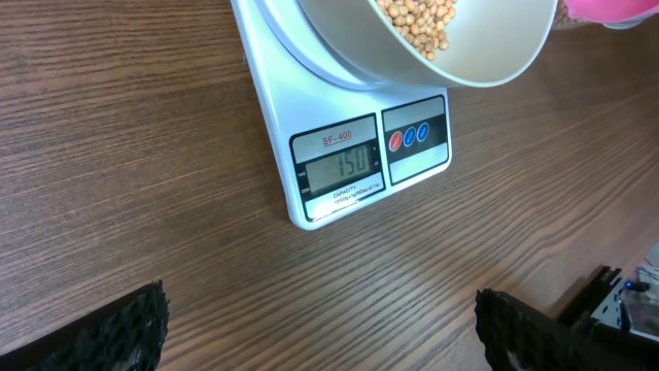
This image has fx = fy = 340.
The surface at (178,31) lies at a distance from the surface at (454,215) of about 25.7cm.
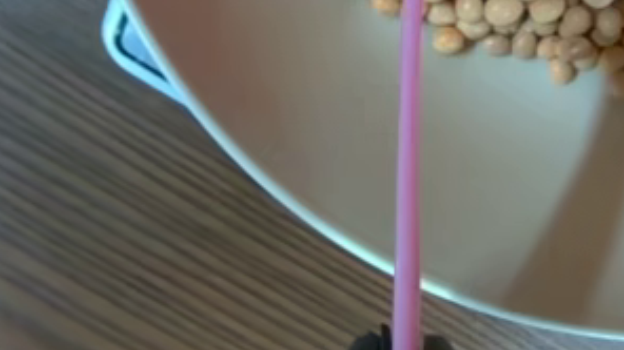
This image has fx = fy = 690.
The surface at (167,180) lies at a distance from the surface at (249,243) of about 3.8cm.
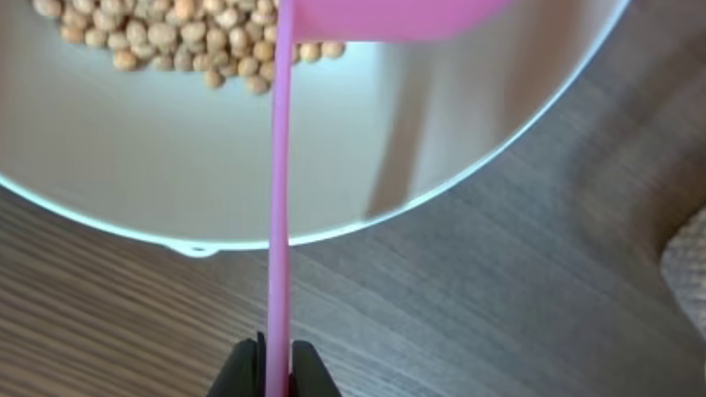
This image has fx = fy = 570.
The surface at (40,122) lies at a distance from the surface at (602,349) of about 30.3cm.
